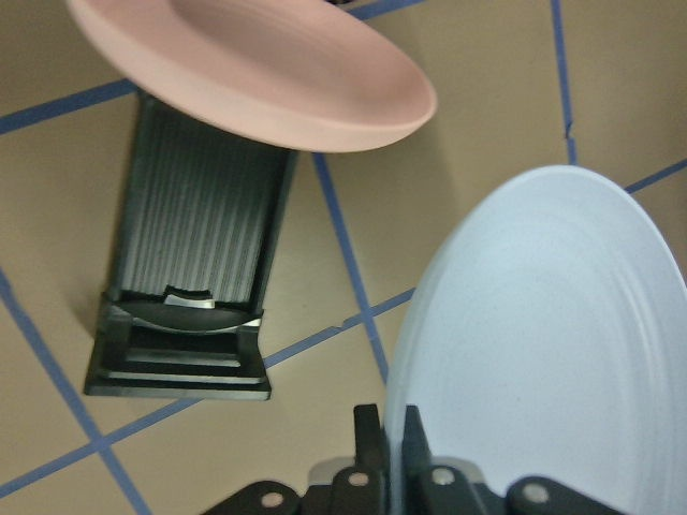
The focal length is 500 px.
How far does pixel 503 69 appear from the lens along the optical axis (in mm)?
429

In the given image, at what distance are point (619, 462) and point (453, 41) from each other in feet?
1.071

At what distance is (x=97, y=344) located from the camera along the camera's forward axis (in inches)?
12.73

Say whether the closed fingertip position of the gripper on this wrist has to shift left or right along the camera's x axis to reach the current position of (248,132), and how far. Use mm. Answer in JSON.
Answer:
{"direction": "left", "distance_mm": 52}

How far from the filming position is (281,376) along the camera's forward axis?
0.430 m

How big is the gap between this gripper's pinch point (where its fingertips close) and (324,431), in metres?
0.321

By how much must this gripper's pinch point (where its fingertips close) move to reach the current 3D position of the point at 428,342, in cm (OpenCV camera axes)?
(1.8, -2.7, 2.2)

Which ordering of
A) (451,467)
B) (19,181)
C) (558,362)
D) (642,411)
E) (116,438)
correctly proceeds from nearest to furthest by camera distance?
(451,467) < (558,362) < (642,411) < (19,181) < (116,438)

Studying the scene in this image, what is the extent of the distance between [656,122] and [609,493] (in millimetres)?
425

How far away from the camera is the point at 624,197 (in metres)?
0.193

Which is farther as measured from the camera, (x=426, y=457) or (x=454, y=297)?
(x=454, y=297)

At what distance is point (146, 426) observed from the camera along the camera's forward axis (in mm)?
397

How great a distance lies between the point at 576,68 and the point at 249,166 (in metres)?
0.317

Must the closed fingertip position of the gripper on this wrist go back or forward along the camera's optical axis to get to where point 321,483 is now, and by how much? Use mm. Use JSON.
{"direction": "back", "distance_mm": 41}

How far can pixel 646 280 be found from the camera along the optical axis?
0.215m

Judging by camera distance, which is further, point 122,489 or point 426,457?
point 122,489

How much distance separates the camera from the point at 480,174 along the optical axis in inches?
17.69

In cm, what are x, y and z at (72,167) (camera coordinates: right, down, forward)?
(-18.2, -6.1, 33.1)

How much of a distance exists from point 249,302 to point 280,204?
0.259ft

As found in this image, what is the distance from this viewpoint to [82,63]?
31.8 cm

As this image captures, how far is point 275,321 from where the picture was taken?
0.413m

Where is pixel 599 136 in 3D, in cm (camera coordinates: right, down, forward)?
(24.8, -12.0, 48.7)

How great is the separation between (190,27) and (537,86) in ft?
1.020

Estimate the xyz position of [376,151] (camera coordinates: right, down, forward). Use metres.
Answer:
(0.024, -0.088, 0.407)

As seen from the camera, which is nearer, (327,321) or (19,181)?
(19,181)

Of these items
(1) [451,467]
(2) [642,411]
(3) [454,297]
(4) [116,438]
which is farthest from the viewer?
(4) [116,438]
